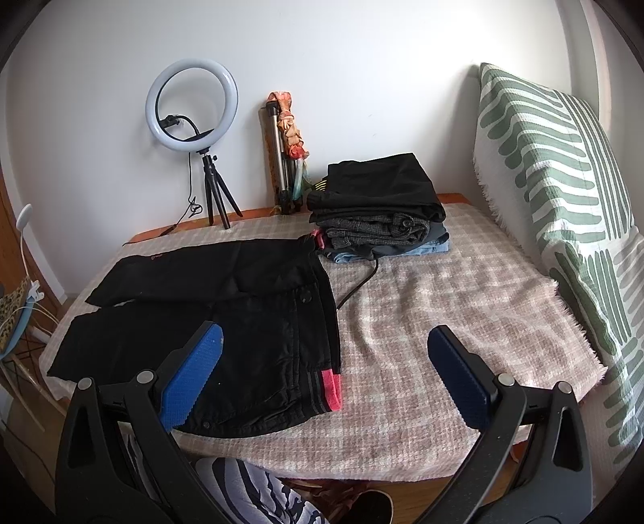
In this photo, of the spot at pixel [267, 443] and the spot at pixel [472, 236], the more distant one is the spot at pixel [472, 236].
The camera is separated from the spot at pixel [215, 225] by 69.6 cm.
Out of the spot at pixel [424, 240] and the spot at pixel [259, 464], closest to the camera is the spot at pixel [259, 464].
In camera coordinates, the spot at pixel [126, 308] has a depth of 41.1 cm.
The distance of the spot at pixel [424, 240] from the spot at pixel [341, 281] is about 16.7 cm.
